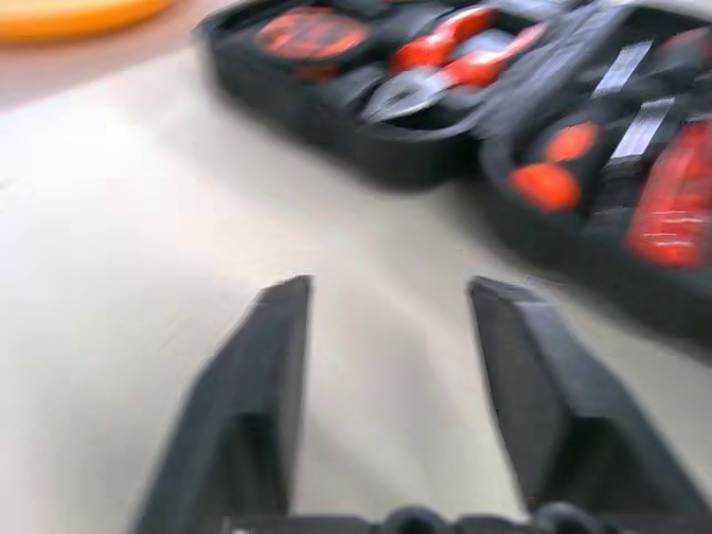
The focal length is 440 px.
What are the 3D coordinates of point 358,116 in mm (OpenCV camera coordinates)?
(1, -56, 162)

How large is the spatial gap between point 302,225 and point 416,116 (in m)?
0.062

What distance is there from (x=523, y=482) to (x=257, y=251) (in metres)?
0.104

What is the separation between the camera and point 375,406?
0.379ft

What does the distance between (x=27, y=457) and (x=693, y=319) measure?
0.177 meters

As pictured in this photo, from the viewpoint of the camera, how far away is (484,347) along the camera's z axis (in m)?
0.106

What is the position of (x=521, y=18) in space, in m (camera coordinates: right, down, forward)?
(0.094, -0.144, 0.249)

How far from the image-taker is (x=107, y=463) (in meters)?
0.104

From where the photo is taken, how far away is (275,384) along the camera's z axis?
0.225 ft

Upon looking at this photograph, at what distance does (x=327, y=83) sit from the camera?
17.6 centimetres

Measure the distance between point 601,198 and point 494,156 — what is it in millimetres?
40

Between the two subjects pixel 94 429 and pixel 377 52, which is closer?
pixel 94 429

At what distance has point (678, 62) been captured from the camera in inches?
8.58

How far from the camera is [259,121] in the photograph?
0.655 ft

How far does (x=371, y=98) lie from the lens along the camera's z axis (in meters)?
0.172

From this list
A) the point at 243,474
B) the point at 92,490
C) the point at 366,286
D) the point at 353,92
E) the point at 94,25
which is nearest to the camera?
the point at 243,474

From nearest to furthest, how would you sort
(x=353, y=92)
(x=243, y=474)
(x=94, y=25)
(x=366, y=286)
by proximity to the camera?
(x=243, y=474), (x=366, y=286), (x=353, y=92), (x=94, y=25)

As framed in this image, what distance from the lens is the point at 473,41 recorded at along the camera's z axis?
8.88 inches

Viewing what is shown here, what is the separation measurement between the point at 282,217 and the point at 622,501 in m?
0.128

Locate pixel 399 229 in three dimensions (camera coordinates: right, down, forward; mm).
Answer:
(16, -14, 160)

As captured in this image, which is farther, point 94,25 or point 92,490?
point 94,25

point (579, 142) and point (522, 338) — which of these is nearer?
point (522, 338)

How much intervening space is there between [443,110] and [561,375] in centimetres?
13.1
